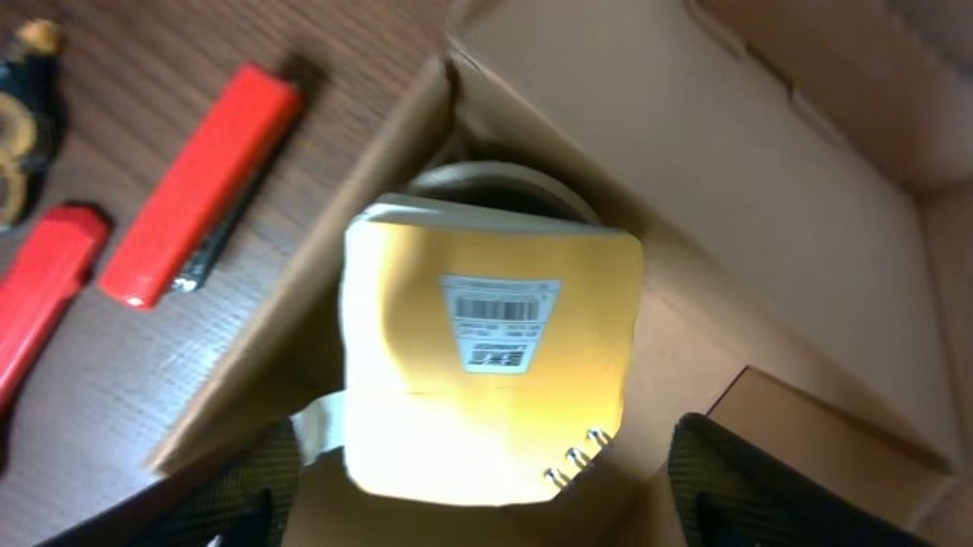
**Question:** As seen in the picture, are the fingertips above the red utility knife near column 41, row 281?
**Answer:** No.

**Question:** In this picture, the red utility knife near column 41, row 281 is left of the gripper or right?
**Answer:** Relative to my fingers, the red utility knife near column 41, row 281 is on my left.

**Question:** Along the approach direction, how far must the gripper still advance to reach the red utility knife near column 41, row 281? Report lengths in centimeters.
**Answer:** The gripper's remaining advance to be level with the red utility knife near column 41, row 281 is 11.1 cm.

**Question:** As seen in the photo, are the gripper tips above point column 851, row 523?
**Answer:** Yes.

